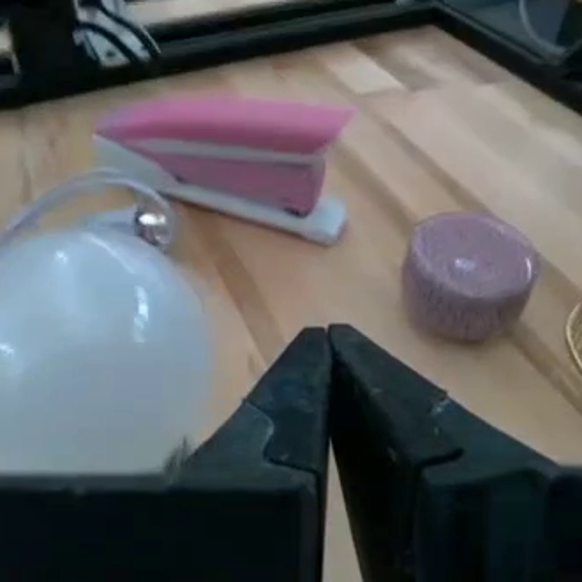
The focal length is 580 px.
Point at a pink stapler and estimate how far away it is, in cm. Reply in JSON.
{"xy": [226, 152], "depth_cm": 30.3}
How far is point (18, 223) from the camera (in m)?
0.331
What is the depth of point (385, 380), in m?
0.082
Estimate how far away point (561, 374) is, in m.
0.256
